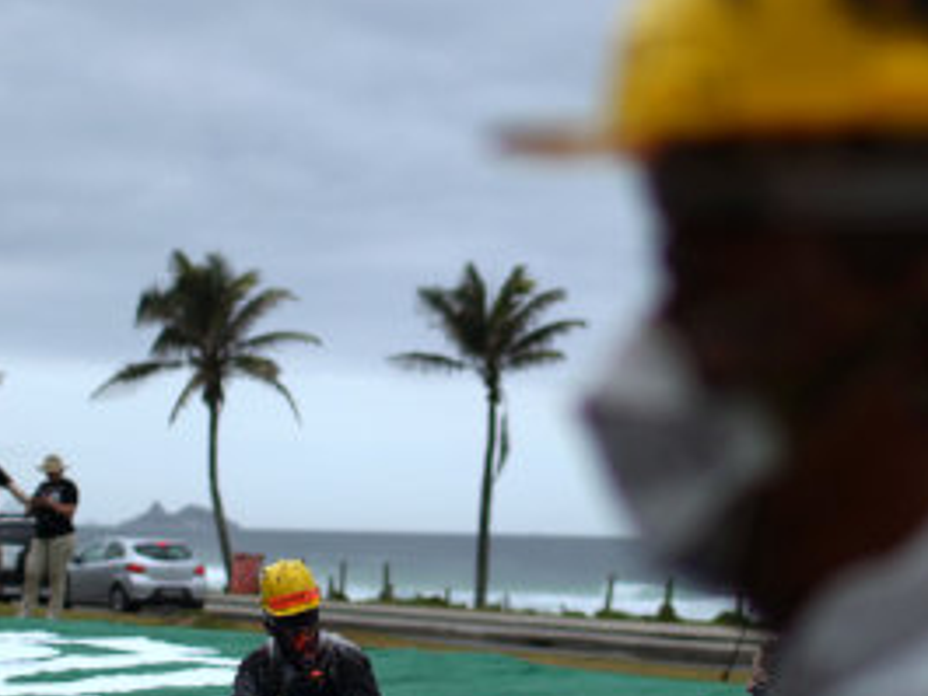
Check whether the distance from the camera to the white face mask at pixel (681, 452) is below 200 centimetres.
Yes
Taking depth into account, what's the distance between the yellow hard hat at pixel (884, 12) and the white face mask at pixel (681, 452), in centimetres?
About 20.8 centimetres
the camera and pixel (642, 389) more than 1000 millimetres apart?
No
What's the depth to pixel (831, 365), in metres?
About 0.847 metres
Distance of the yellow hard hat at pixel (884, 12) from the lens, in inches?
About 32.9 inches
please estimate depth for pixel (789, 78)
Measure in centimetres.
About 83.8 centimetres
